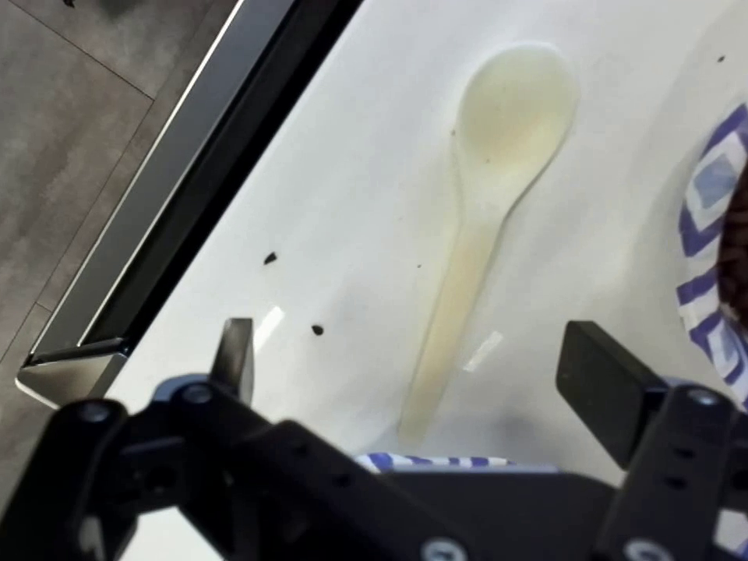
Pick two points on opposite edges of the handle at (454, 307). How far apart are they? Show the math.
True size ~ 9.1 cm
Opposite edges: (411, 444), (481, 222)
Size in the image = sqrt((481 - 411)**2 + (444 - 222)**2) = 233 px
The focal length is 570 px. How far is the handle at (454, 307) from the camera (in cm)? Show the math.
Depth = focal length * true size / size in the image = 570 * 9.1 / 233 = 22.3 cm
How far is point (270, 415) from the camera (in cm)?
22.4
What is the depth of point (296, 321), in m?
0.21
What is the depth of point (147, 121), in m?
1.03
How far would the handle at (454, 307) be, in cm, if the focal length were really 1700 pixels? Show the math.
Depth = focal length * true size / size in the image = 1700 * 9.1 / 233 = 66.4 cm
